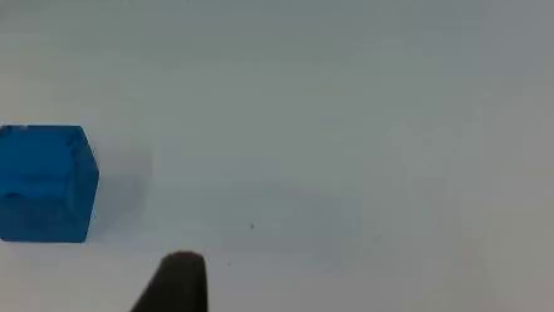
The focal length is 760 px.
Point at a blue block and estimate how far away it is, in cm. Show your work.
Location: (38, 183)
Opposite edges: (37, 125), (37, 242)
Apparent size = 242 − 125 = 117 px
Real size ≈ 6.8 cm
Distance from the camera = focal length × real size / apparent size = 760 × 6.8 / 117 = 44.2 cm
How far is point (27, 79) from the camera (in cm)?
53.8
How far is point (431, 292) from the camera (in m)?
0.419
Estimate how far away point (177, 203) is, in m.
0.465
